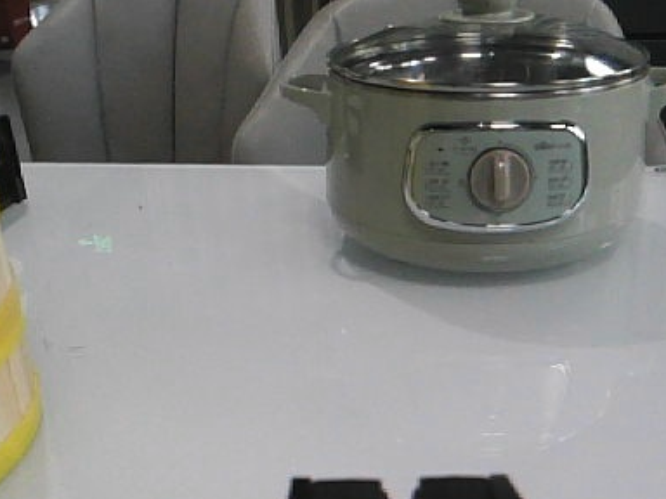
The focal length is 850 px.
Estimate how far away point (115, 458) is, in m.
0.433
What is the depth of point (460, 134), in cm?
54.9
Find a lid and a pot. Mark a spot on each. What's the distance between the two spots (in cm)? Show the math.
Lid: at (491, 49), depth ≈ 59.8 cm
Pot: at (488, 127), depth ≈ 54.6 cm
Offset across the image ≈ 6.6 cm
Depth offset = 59.8 - 54.6 = 5.2 cm
Straight-line distance = √(offset across the image² + depth offset²) = √(6.6² + 5.2²) = 8.4 cm
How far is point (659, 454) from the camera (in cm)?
42.9
